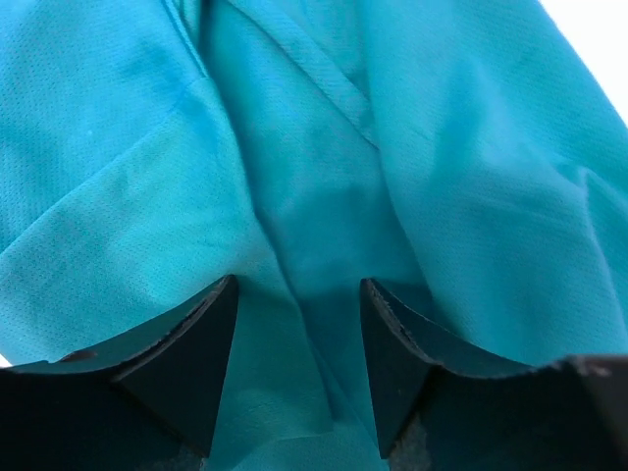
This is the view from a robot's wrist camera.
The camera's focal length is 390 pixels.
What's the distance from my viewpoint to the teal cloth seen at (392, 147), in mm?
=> roughly 127 millimeters
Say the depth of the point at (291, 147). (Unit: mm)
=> roughly 147 millimeters
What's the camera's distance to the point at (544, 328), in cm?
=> roughly 11.8 centimeters
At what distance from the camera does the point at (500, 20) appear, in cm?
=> roughly 12.3 centimeters
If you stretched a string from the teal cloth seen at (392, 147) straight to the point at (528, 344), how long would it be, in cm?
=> roughly 7.6 centimeters
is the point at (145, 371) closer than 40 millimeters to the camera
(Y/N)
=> N
